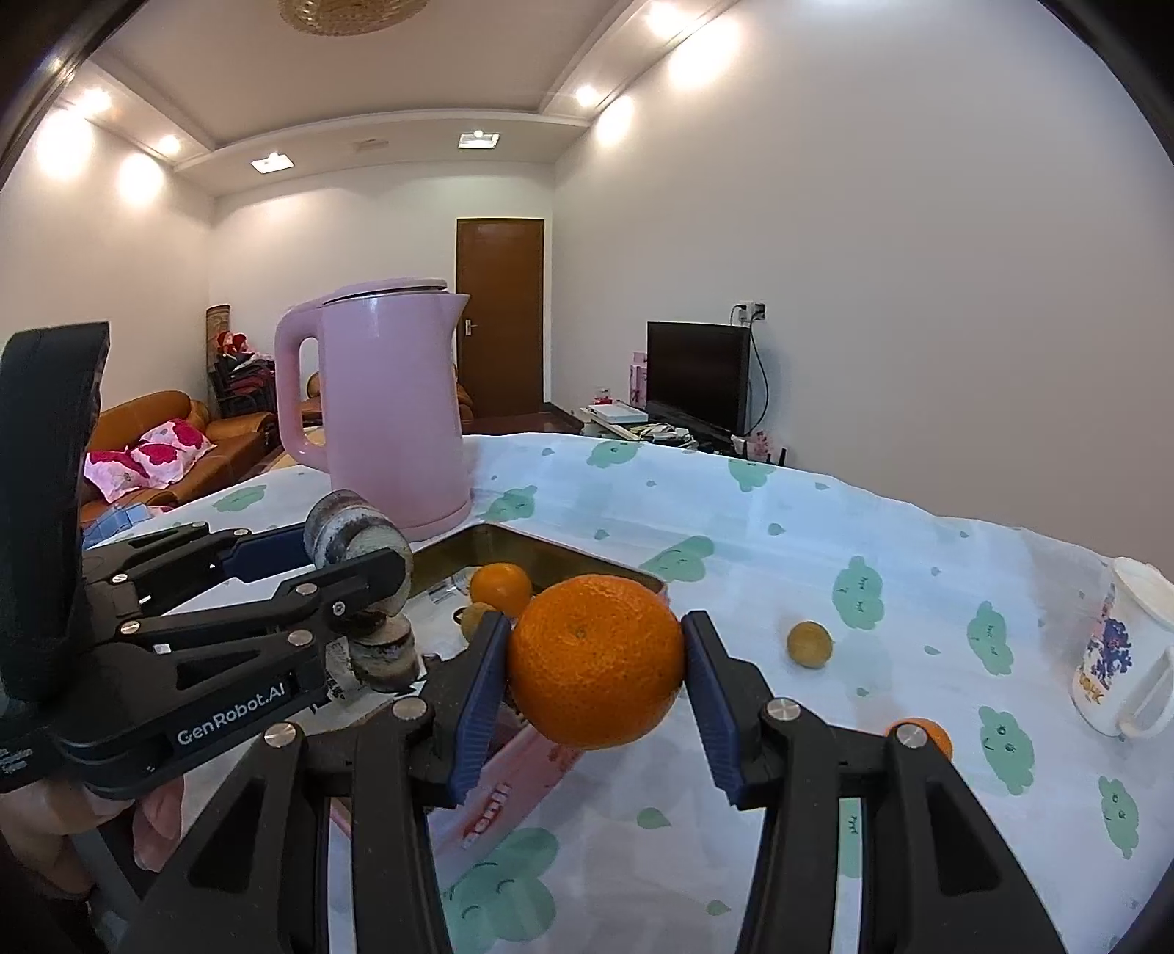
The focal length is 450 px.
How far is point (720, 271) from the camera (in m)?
1.799
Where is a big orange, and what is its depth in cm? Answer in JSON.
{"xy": [596, 650], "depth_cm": 9.9}
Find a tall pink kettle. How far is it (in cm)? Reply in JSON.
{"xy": [385, 336], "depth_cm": 31.8}
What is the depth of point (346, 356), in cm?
31.9
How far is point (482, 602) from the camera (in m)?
0.266
